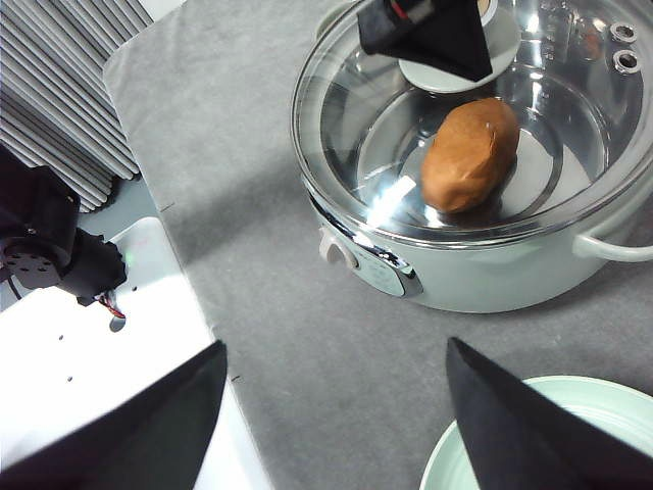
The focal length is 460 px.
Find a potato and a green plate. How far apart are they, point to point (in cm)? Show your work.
Potato: at (467, 160), depth ≈ 31.6 cm
Green plate: at (613, 407), depth ≈ 30.4 cm
Gap in the image plane ≈ 18.8 cm
Depth gap = 31.6 - 30.4 = 1.2 cm
Straight-line distance = sqrt(gap in the image plane^2 + depth gap^2) = sqrt(18.8^2 + 1.2^2) = 18.8 cm
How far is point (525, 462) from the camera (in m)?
0.083
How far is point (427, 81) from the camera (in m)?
0.271
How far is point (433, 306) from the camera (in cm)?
34.6
